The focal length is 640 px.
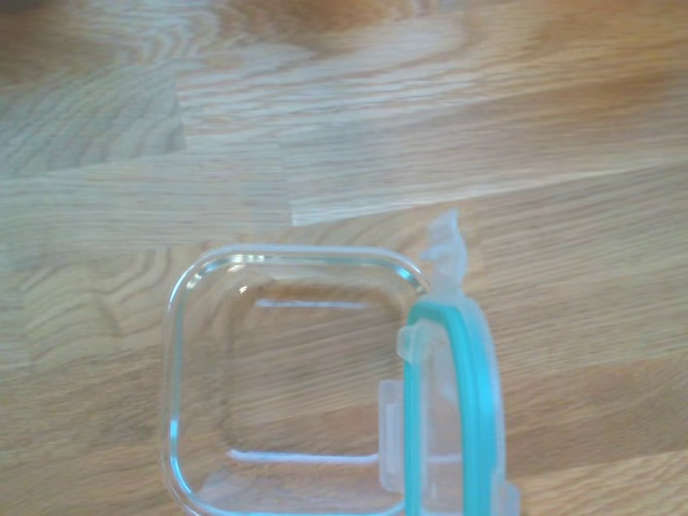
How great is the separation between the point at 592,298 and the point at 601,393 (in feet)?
0.169

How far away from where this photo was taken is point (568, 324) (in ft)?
1.148

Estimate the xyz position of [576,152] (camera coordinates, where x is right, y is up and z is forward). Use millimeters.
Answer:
(122, 60, 354)

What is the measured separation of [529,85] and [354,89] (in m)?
0.096

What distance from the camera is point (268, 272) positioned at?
13.87 inches

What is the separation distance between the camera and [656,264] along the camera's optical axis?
0.351m

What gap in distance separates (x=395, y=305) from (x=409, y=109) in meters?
0.109

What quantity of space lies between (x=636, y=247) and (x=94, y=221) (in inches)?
11.63

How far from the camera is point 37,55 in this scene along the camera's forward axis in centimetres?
35.9

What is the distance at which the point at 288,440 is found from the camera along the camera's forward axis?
34.8cm

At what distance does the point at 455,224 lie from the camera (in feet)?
1.157

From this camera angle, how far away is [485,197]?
35.4 cm

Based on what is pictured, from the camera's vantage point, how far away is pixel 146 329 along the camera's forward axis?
35.2cm

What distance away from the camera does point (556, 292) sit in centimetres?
35.1

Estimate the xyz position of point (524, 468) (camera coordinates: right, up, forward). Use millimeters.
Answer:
(91, -111, 347)

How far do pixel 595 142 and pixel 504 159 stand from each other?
5.0 centimetres

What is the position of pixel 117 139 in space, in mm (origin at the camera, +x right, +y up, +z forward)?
(-129, 67, 356)

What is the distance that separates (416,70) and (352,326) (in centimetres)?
14.6
